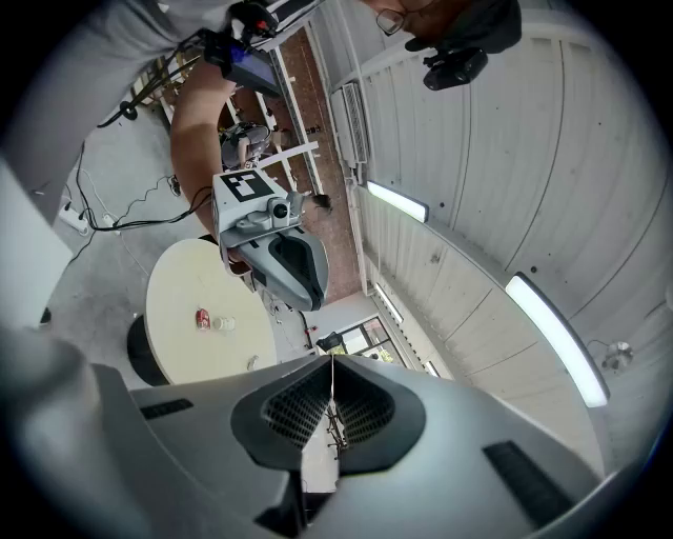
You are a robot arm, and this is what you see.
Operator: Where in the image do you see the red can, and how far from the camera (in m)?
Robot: column 203, row 317, 0.6 meters
